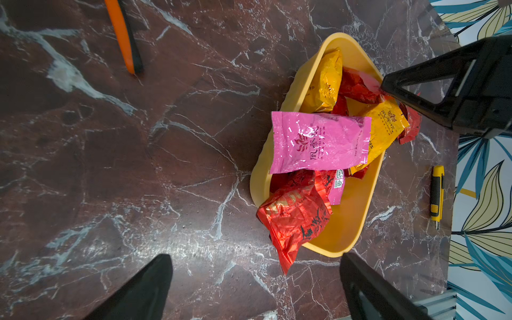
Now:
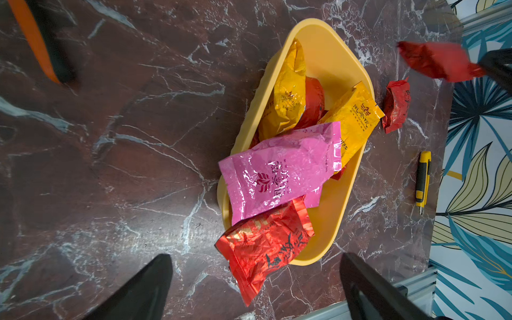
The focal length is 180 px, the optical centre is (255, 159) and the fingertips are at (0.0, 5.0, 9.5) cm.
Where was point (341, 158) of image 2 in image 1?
[367, 153]
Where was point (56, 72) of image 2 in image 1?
[134, 64]
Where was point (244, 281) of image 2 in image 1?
[279, 252]
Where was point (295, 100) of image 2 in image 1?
[330, 94]
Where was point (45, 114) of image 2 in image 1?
[117, 98]
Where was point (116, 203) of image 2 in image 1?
[163, 183]
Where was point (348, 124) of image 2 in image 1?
[375, 126]
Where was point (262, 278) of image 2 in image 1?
[297, 248]
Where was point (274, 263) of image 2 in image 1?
[307, 234]
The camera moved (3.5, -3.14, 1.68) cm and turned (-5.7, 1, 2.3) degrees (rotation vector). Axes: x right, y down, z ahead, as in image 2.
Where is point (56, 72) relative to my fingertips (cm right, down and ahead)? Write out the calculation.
Match in image 1: (134, 64)
Lens distortion: small
With the camera's turn undone = (134, 64) rotated by (5.7, -1, -2.3) degrees = (118, 44)
Disparity in x = 118 - 56 = 62 px
Pixels from centre = 118 - 255 = -137 px
Depth = (focal length * move right - pixels from centre * move ahead) / disparity = (180 * 3.5 - (-137) * 1.68) / 62 = (630 - (-230.16)) / 62 = 860.16 / 62 = 13.9 cm
Right of the camera ≈ -15.4 cm
Down from the camera ≈ -6.3 cm
Offset = (right, down, depth) - fingertips = (-15.4, -6.3, 13.9) - (0.0, 5.0, 9.5) = (-15.4, -11.3, 4.4) cm
Between the fingers? no
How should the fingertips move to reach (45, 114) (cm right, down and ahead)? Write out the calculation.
Match in image 1: (117, 98)
Lens distortion: small
With the camera's turn undone = (117, 98) rotated by (5.7, -1, -2.3) degrees = (104, 82)
Disparity in x = 104 - 45 = 59 px
Pixels from centre = 104 - 255 = -151 px
Depth = (focal length * move right - pixels from centre * move ahead) / disparity = (180 * 3.5 - (-151) * 1.68) / 59 = (630 - (-253.68)) / 59 = 883.68 / 59 = 15.0 cm
Right of the camera ≈ -17.6 cm
Down from the camera ≈ -3.5 cm
Offset = (right, down, depth) - fingertips = (-17.6, -3.5, 15.0) - (0.0, 5.0, 9.5) = (-17.6, -8.5, 5.5) cm
Between the fingers? no
